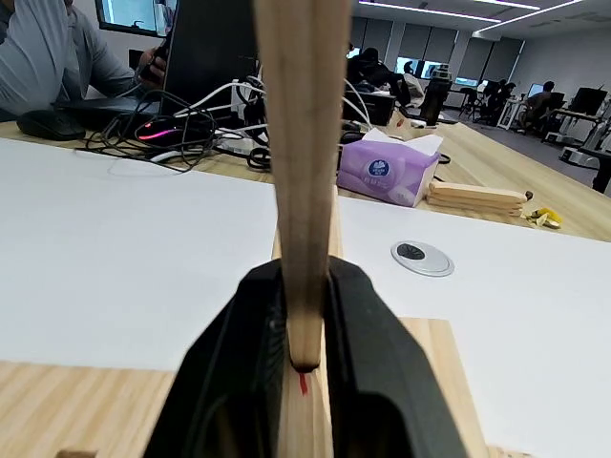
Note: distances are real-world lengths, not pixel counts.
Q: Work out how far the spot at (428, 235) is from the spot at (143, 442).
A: About 31.7 centimeters
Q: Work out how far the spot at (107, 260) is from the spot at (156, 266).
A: About 3.7 centimeters
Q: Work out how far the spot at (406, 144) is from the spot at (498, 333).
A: About 29.7 centimeters
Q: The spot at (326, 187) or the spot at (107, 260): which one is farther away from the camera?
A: The spot at (107, 260)
